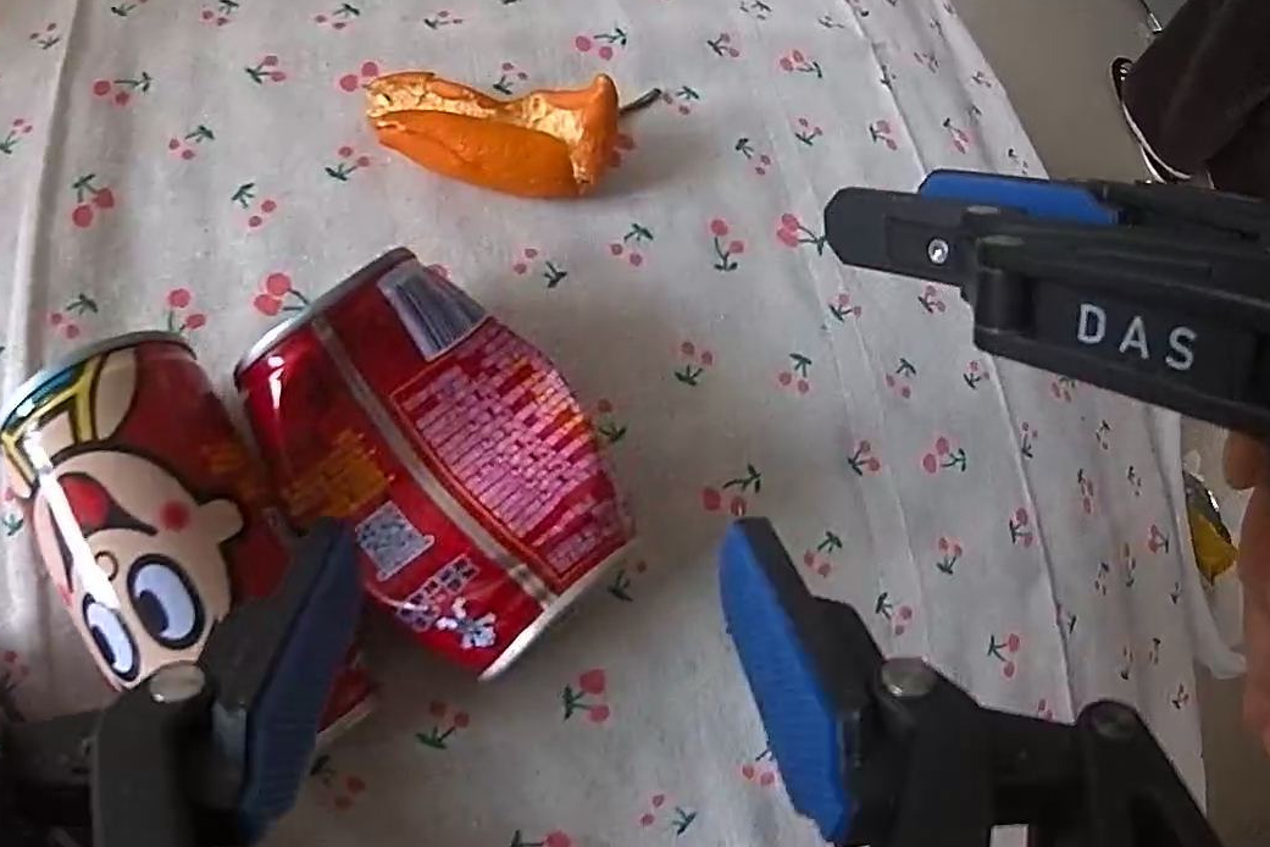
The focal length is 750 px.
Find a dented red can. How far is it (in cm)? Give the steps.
Location: (403, 413)
Endpoints: (300, 315), (577, 597)
Size in the image = √((577 − 300)² + (597 − 315)²) = 395 px
Physical size ≈ 7.3 cm
Distance = focal length × physical size ÷ size in the image = 750 × 7.3 ÷ 395 = 13.9 cm
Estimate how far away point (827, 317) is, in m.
0.22
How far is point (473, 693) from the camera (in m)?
0.16
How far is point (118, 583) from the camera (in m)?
0.11
